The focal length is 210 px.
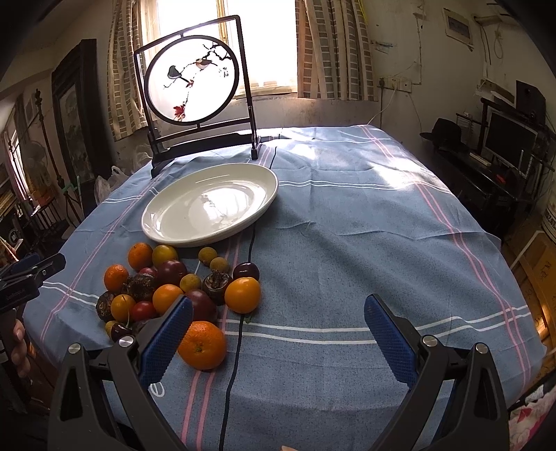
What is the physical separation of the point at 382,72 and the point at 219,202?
1.26 meters

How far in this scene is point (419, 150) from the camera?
3.670 ft

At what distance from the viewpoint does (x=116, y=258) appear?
29.9 centimetres

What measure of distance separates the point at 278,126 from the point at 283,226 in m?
1.10

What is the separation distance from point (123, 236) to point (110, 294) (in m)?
0.17

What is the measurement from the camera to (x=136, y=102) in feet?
3.02

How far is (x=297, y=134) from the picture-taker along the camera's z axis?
703 mm

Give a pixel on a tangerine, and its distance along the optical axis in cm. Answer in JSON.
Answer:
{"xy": [203, 345], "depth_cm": 15.2}

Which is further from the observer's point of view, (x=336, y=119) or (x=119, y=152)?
(x=119, y=152)

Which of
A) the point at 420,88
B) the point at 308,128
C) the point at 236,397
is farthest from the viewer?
the point at 420,88

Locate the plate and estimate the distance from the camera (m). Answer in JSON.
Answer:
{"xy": [208, 204], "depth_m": 0.382}

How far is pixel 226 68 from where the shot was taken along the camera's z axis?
0.46m

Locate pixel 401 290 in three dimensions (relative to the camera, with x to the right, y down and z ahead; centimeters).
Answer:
(13.1, 5.8, 19.7)

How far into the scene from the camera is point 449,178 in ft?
3.04

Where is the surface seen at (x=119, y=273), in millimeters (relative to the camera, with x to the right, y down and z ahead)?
(-221, 52, 233)

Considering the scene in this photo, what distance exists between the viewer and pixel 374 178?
0.40 metres

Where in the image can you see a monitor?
[507,138]

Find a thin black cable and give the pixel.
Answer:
(239, 329)

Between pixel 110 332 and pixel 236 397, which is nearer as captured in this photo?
pixel 236 397

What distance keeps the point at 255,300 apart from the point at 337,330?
0.09 m

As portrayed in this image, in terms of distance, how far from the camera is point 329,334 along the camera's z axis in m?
0.18
